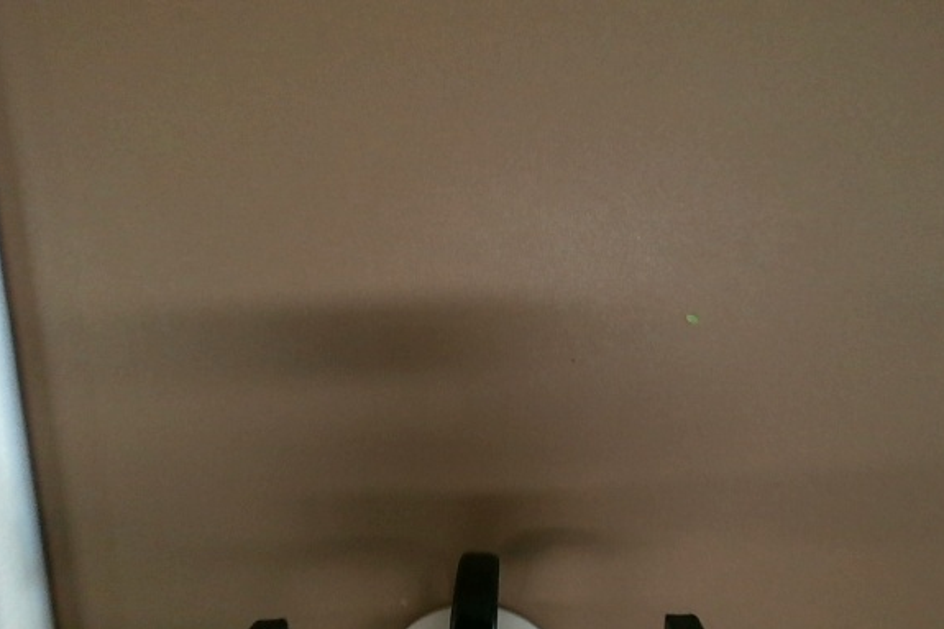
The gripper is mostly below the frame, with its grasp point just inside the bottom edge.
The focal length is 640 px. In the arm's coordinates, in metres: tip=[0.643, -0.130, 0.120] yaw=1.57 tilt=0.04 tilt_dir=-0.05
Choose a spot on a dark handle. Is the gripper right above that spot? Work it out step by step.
Dark handle: pixel (473, 615)
Going straight down, the gripper lands at: (492, 492)
Offset right in the picture ≈ -0.005 m
Offset up in the picture ≈ -0.028 m
Picture right, in the arm's axes = (cos(yaw), sin(yaw)) = (cos(1.57), sin(1.57)) = (0.001, 1.000)
Picture up, in the arm's axes = (-sin(yaw), cos(yaw)) = (-1.000, 0.001)
Move = offset right * picture right + offset up * picture up = -0.005 * (0.001, 1.000) + (-0.028) * (-1.000, 0.001) = (0.028, -0.005) m
New position = tip + move = (0.643, -0.130) + (0.028, -0.005) = (0.671, -0.135) m
Length of the move = sqrt(0.028^2 + (-0.005)^2) = 0.028 m
Lined up (within 0.02 m)? 0.028 >= 0.02, so no
